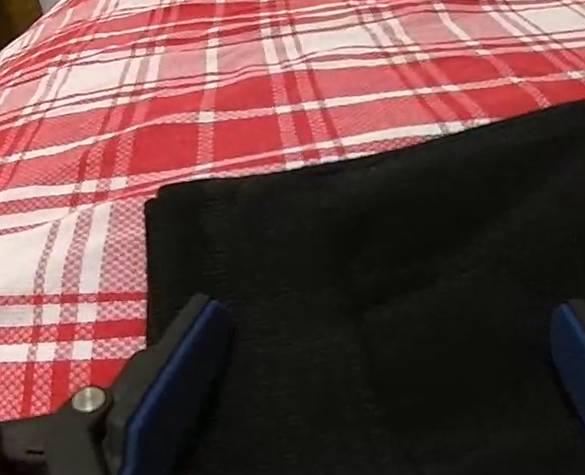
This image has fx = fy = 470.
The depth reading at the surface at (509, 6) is 29.1 cm.
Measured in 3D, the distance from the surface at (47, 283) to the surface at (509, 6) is 34.0 cm.
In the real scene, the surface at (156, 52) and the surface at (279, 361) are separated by 25.9 cm, point to point.
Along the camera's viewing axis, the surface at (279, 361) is 11.1 cm out.
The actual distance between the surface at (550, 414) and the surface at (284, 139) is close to 15.6 cm.
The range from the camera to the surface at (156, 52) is 29.8 cm.
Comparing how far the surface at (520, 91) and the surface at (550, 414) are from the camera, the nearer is the surface at (550, 414).
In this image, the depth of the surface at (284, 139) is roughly 20.6 cm.
